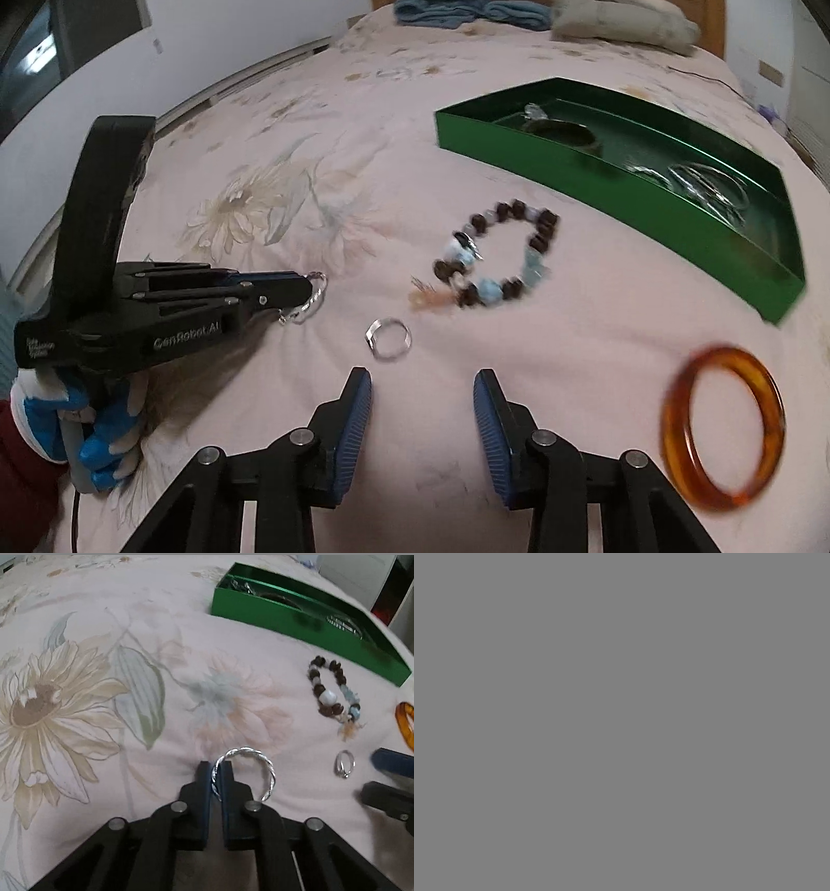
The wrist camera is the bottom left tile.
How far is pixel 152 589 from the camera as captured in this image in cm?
21.8

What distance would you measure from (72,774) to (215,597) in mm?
201

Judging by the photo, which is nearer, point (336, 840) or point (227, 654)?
point (336, 840)

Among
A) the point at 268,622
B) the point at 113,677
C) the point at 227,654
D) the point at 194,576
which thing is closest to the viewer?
the point at 113,677

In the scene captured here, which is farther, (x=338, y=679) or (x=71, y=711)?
(x=338, y=679)

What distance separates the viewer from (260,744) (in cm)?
11.5

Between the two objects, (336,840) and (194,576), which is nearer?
(336,840)

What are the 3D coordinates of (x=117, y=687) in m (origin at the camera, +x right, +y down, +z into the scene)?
(-0.058, -0.022, 0.120)

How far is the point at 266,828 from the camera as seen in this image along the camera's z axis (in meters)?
0.066

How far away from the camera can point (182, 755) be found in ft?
0.341

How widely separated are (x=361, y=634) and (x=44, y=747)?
0.462 meters

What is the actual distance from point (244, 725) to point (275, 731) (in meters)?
0.020

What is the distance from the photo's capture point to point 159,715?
11.5 cm

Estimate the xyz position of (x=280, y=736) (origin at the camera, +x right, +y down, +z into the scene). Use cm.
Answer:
(4.6, 0.9, 12.0)

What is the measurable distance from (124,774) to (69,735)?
0.042 metres

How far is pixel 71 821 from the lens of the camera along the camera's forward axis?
7.3cm

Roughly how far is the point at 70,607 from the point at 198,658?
0.195m

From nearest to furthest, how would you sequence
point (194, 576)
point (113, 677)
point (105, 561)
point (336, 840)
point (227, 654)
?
point (336, 840), point (113, 677), point (227, 654), point (194, 576), point (105, 561)

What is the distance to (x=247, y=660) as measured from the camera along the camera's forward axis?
0.511 feet

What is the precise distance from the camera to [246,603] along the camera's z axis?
0.181 meters

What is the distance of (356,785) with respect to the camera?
0.107 m

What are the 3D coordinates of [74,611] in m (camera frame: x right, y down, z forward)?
(-0.159, -0.128, 0.173)

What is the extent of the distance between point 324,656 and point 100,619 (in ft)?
0.795
